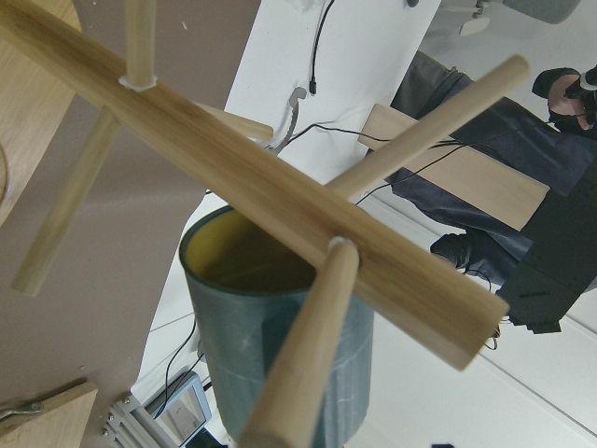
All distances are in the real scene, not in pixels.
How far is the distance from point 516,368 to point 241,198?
2.374 meters

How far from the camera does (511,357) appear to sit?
214.2 cm

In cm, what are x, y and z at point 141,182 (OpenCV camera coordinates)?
(-14.3, -4.0, 39.4)

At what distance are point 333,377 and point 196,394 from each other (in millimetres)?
932

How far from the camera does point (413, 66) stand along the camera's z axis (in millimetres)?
1243

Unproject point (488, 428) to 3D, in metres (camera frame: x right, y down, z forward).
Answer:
(0.982, 1.049, 2.245)

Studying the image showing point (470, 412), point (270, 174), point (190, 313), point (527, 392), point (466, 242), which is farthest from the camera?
point (470, 412)

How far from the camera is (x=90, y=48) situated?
0.611 feet

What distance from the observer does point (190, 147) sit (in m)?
0.155

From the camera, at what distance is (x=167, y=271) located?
504 mm

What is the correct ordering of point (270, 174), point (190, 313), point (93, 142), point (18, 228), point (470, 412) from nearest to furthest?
point (270, 174) → point (93, 142) → point (18, 228) → point (190, 313) → point (470, 412)

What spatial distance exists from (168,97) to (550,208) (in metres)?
0.838

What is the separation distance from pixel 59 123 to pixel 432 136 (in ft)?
0.831

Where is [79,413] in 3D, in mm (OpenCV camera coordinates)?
(-248, 210, 488)

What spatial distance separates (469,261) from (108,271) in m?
1.176

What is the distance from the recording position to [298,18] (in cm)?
60.5

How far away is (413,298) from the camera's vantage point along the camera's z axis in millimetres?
120

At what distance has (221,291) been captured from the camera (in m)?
0.141

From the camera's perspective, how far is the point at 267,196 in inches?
5.55

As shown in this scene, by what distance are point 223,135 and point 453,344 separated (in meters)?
0.101

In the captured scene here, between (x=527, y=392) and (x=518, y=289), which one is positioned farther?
(x=527, y=392)

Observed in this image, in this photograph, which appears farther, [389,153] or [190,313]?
[190,313]
